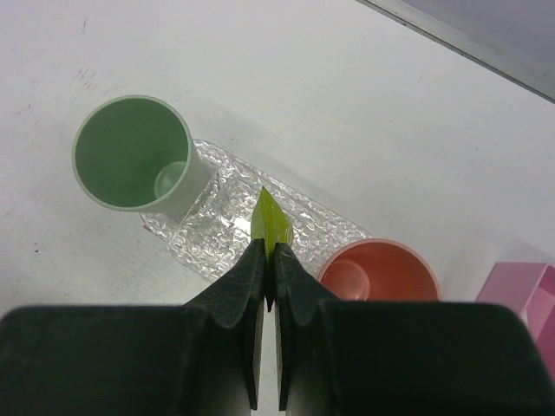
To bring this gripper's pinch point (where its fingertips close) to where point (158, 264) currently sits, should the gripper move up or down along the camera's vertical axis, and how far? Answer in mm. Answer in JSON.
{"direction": "down", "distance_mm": 43}

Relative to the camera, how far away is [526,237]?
36.3cm

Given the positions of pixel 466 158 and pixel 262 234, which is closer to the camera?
pixel 262 234

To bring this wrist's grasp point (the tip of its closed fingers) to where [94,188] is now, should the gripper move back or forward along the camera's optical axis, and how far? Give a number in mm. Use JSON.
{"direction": "forward", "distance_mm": 102}

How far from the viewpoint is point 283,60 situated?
39.3cm

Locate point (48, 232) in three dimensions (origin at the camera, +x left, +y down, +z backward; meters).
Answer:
(0.249, 0.028, -0.369)

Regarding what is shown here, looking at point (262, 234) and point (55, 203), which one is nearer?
point (262, 234)

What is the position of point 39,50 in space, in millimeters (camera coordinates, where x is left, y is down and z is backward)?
(278, -184, -397)

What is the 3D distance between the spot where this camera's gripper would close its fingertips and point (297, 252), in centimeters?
21.7

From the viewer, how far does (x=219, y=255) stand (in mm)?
362

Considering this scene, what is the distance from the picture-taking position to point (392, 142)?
37.8 cm

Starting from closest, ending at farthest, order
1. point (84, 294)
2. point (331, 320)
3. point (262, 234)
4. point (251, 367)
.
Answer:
point (331, 320) → point (251, 367) → point (262, 234) → point (84, 294)

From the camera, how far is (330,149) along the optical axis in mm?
378

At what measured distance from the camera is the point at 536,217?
1.199ft

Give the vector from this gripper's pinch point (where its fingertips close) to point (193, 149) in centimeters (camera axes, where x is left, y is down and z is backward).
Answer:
(5.7, -6.1, -10.2)

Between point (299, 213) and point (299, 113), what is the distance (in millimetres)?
113

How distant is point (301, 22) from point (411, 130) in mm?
180

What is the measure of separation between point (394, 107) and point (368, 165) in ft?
0.245

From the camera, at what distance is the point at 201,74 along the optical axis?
0.391 m

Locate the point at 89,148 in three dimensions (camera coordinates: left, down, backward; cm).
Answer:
(14.1, -4.4, -25.8)

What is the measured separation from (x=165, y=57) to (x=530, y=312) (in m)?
0.486

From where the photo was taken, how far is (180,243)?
36.5 cm

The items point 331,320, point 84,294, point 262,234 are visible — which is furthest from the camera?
point 84,294

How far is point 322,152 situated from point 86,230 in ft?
0.891

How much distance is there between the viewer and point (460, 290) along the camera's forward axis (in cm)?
35.6

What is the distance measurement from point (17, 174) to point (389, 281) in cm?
41.1

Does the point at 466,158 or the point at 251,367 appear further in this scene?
the point at 466,158
